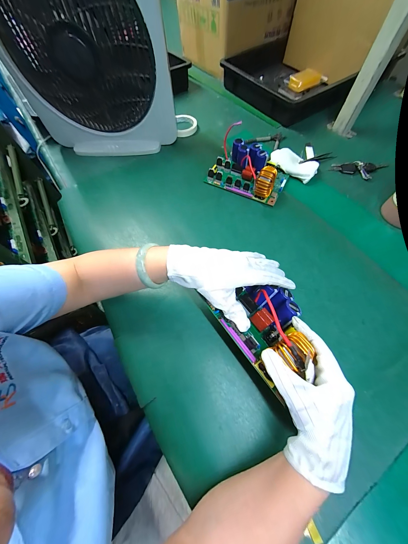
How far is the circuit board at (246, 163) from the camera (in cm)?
52.4
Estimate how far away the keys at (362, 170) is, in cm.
55.6
